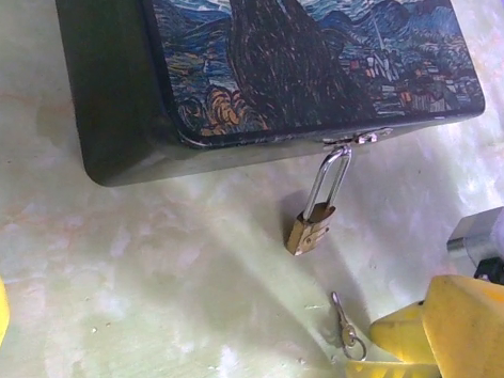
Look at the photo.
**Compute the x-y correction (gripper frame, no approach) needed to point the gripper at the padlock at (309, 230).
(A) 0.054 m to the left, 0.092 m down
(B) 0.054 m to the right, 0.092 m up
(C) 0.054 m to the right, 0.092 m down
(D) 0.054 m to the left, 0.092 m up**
(C) 0.054 m to the right, 0.092 m down

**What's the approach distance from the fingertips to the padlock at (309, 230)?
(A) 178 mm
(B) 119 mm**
(B) 119 mm

